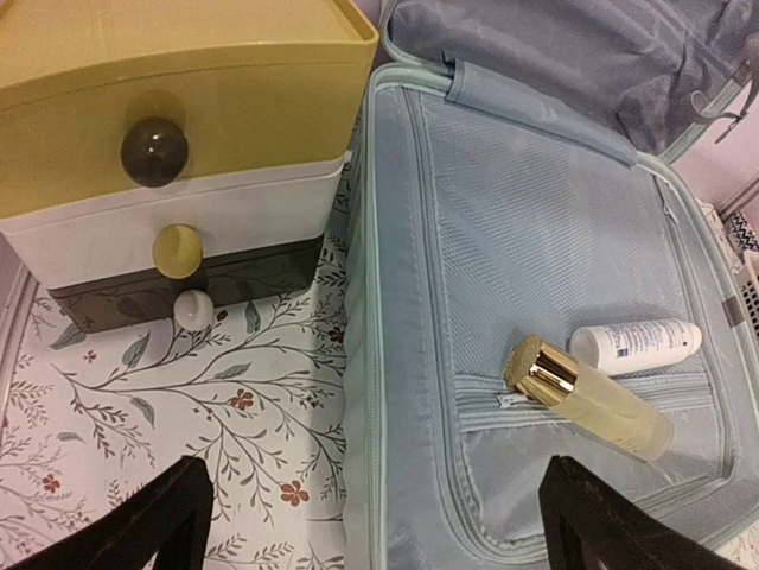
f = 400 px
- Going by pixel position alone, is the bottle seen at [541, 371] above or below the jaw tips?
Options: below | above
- above
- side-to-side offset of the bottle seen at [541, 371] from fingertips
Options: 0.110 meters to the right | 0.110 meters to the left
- 0.110 meters to the right
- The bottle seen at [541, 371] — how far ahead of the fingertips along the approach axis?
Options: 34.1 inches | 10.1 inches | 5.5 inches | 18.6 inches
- 5.5 inches
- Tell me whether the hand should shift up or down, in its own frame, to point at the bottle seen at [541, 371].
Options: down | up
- down
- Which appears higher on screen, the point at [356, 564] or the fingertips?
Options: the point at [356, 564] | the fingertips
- the fingertips
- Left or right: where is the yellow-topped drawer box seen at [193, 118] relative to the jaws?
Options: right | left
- left
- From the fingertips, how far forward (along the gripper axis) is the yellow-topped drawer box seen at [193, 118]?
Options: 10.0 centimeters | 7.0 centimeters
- 10.0 centimeters
